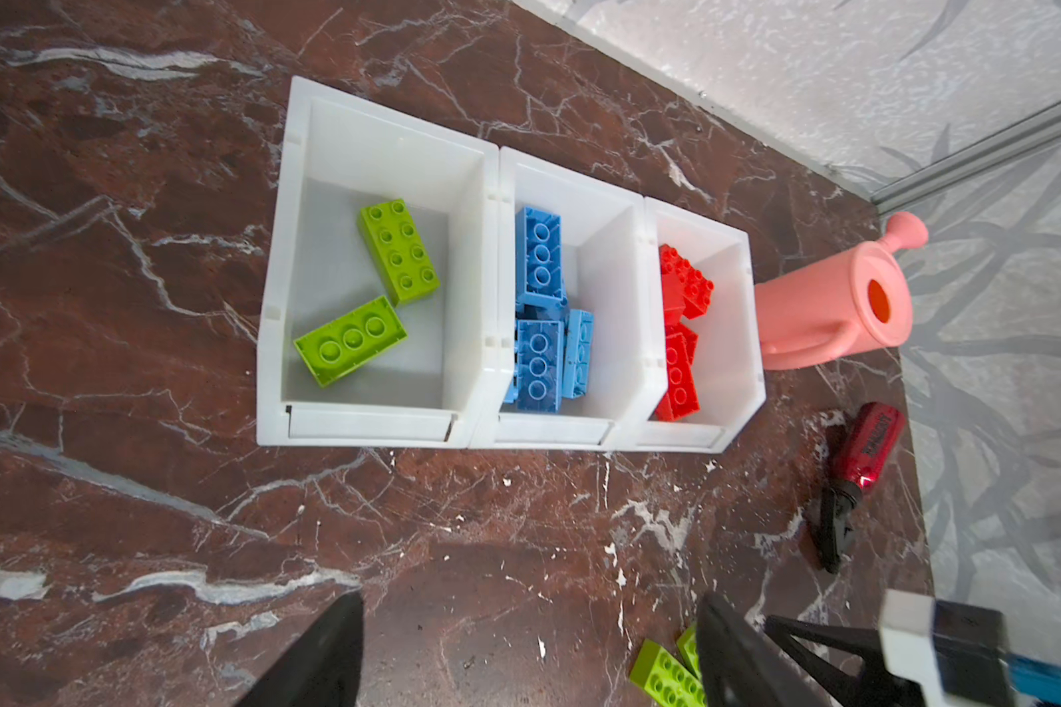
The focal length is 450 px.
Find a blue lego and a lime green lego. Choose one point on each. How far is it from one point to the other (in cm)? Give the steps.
Blue lego: pixel (538, 342), depth ≈ 33.3 cm
Lime green lego: pixel (360, 334), depth ≈ 29.4 cm
Gap in the image plane ≈ 11.8 cm
Depth gap = 33.3 − 29.4 = 3.9 cm
Total distance = √(gap in the image plane² + depth gap²) = √(11.8² + 3.9²) = 12.4 cm
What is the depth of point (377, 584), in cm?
28.4
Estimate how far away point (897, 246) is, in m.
0.474
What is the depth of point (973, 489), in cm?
61.4
